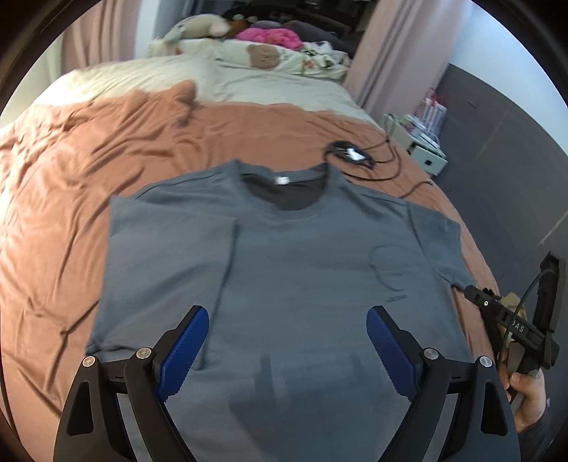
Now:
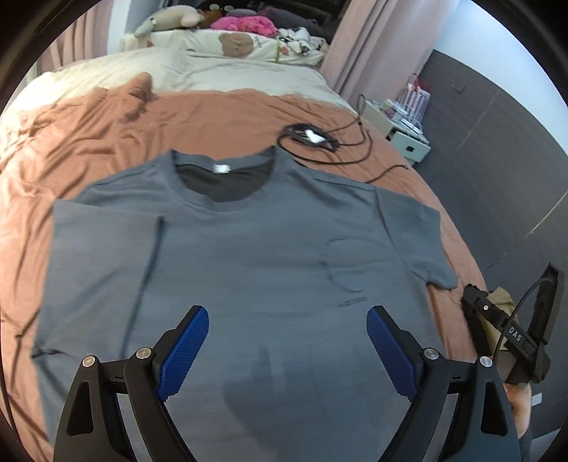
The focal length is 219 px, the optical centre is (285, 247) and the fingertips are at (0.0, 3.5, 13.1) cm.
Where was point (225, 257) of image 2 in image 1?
[295, 258]
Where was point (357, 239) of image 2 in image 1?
[396, 246]
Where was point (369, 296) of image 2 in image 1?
[408, 294]
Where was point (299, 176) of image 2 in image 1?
[349, 191]
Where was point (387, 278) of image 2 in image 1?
[421, 280]
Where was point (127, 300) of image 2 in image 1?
[209, 295]
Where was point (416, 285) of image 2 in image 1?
[443, 287]
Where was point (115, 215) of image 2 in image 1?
[185, 215]
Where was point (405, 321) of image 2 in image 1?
[434, 318]
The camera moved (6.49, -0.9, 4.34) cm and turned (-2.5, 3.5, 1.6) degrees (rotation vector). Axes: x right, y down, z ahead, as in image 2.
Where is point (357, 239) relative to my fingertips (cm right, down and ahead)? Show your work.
Match in image 1: (396, 246)
Lens distortion: too large to triangulate
Depth: about 31.5 cm
Right of the camera: about 10.8 cm
Down from the camera: about -1.2 cm
Offset = (right, down, depth) - fingertips = (10.8, -1.2, 31.5) - (0.0, 3.5, 13.1) = (10.8, -4.7, 18.4) cm
Between the fingers? no
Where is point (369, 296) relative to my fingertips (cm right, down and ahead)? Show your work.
Match in image 1: (408, 294)
Lens distortion: too large to triangulate
Depth: about 26.6 cm
Right of the camera: about 10.9 cm
Down from the camera: about 6.4 cm
Offset = (right, down, depth) - fingertips = (10.9, 6.4, 26.6) - (0.0, 3.5, 13.1) = (10.9, 2.9, 13.5) cm
Between the fingers? no
